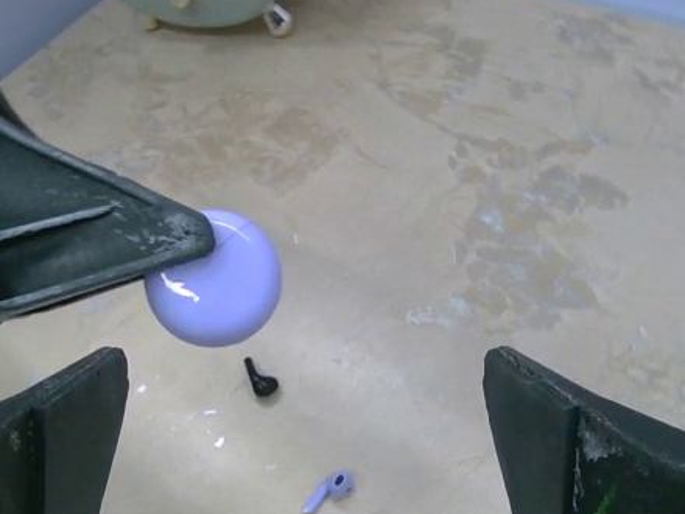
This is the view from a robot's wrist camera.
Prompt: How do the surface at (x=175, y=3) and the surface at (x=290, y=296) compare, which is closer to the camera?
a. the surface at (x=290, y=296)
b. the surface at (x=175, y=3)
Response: a

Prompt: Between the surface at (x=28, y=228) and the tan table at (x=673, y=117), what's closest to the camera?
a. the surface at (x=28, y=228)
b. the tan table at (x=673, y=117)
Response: a

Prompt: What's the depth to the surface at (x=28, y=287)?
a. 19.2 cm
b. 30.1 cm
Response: a

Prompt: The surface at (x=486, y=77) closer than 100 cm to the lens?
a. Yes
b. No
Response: a

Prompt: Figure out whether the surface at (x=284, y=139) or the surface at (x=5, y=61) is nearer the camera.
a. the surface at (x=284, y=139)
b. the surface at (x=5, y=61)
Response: a

